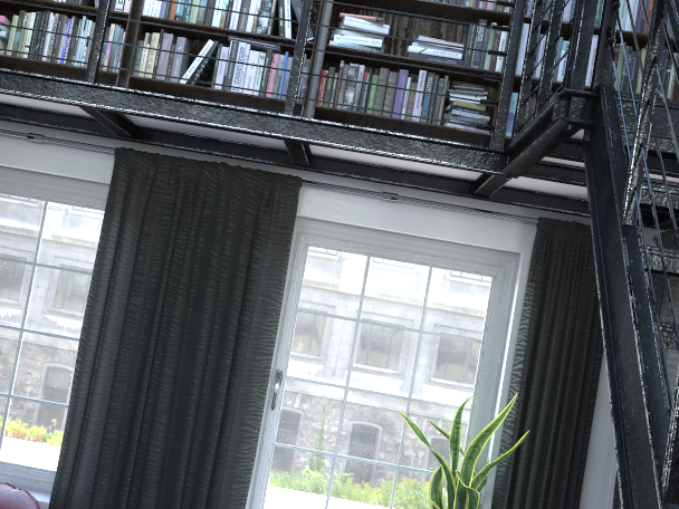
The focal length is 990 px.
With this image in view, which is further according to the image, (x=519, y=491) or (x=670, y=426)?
(x=519, y=491)

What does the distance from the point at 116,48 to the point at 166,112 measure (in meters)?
0.87

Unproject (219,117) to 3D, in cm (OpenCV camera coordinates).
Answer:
(-49, -56, 401)

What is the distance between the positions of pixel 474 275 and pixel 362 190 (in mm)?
732

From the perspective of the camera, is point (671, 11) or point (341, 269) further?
point (341, 269)

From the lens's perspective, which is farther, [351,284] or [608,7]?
[351,284]

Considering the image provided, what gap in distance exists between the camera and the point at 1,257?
199 inches

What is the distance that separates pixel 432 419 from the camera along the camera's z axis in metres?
5.00

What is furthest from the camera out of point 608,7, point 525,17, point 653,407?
point 525,17

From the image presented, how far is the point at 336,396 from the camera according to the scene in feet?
16.5

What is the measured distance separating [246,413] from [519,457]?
1.31 metres

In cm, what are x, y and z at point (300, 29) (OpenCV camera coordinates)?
(-16, -92, 402)

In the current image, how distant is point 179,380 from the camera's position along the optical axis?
15.8ft

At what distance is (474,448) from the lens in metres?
4.65

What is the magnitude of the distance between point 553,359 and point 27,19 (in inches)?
119

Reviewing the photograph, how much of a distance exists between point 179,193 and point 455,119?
138cm

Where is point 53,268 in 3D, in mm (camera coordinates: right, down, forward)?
(-1474, 72, 5051)

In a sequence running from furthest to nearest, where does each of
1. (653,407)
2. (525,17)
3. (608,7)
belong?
(525,17)
(608,7)
(653,407)

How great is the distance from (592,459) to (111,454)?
2.32m

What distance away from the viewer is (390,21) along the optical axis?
16.2ft

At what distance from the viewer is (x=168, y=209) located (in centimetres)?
484

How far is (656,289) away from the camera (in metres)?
4.49

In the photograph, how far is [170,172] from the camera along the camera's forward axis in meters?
4.85
